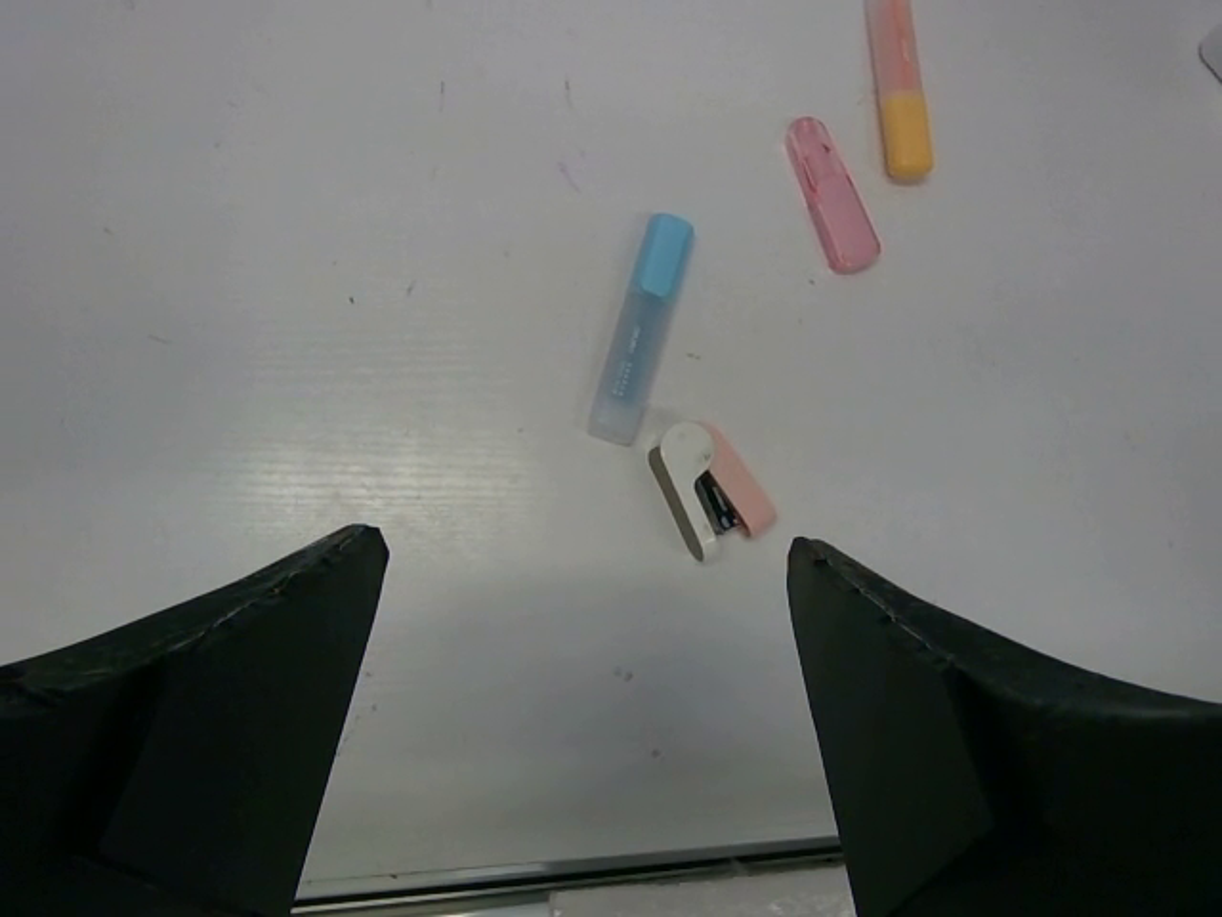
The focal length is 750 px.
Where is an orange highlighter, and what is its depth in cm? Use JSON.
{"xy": [909, 163], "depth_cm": 39.2}
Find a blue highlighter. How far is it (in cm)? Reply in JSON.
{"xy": [634, 358], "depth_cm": 36.3}
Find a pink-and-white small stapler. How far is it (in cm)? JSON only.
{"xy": [711, 491], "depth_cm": 35.0}
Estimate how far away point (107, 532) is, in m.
0.329
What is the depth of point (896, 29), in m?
0.402
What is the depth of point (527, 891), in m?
0.339
